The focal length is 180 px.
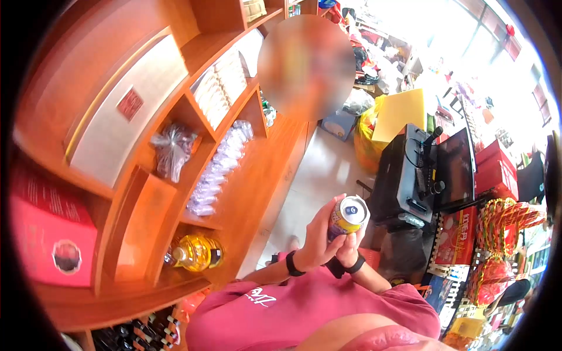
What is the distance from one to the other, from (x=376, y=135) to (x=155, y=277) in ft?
5.73

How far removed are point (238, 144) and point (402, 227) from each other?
106.3cm

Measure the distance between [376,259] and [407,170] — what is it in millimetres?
733

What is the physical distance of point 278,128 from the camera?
3.605ft

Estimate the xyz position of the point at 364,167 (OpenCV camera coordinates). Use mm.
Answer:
(789, -90, 1668)

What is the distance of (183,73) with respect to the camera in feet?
1.10

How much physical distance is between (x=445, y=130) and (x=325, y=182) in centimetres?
129.7

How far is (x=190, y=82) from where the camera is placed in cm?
35.5

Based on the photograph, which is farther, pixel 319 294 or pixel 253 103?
pixel 253 103

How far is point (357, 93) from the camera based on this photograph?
4.649ft

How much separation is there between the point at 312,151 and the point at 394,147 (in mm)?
933

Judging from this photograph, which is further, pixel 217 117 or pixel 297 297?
pixel 217 117

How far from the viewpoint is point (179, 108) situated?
20.35 inches

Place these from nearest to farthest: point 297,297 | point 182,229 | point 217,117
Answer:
point 297,297, point 217,117, point 182,229

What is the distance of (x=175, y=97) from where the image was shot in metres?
0.33

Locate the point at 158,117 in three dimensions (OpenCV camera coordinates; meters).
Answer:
(-0.276, -0.128, 0.306)

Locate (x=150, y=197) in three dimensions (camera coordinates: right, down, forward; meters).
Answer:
(-0.385, 0.059, 0.403)

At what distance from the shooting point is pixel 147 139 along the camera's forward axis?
0.30 metres

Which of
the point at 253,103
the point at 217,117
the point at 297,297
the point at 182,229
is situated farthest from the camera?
the point at 253,103

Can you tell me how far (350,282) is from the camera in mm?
398

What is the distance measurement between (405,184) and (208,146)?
0.91 meters

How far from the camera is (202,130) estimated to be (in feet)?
1.97

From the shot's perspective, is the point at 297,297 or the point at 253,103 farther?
the point at 253,103
